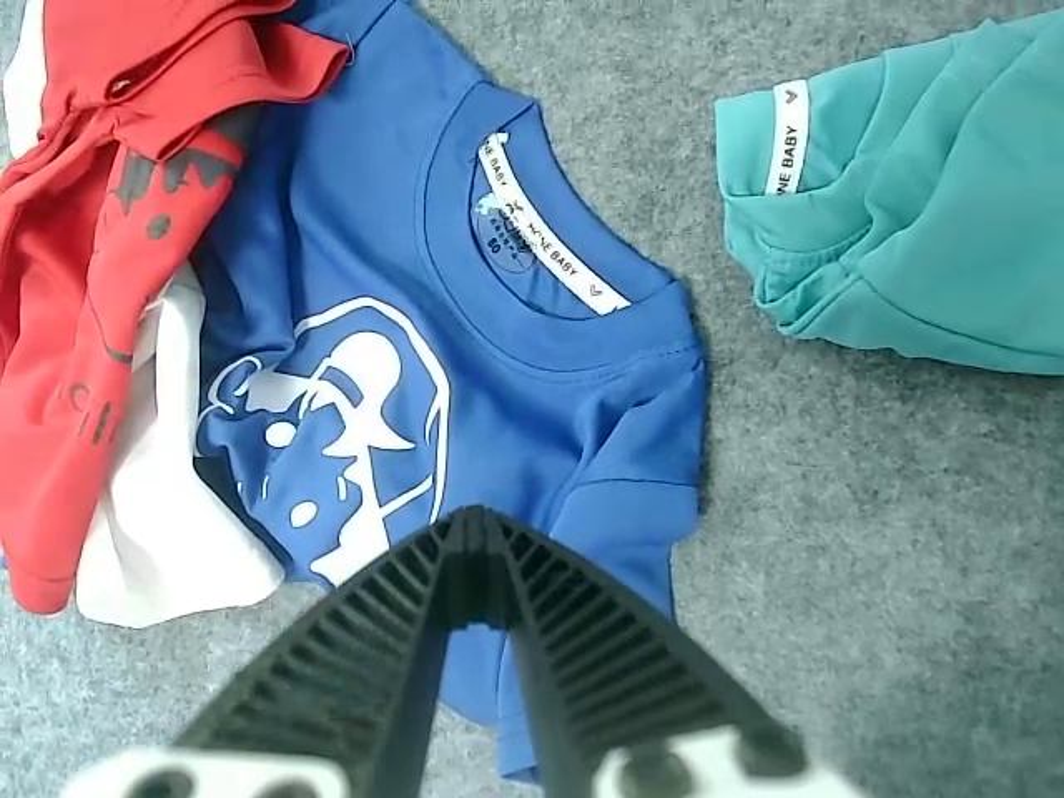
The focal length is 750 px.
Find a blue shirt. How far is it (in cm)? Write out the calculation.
Pixel: (408, 369)
Edge pixels: (201, 280), (688, 320)
Apparent size = √((688 − 201)² + (320 − 280)²) = 489 px
Physical size ≈ 20.2 cm
Distance from the camera = focal length × physical size ÷ apparent size = 750 × 20.2 ÷ 489 = 31.0 cm
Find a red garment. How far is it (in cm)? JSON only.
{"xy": [108, 203], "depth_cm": 29.6}
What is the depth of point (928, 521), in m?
0.249
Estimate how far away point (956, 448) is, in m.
0.248
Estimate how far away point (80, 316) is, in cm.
30.0
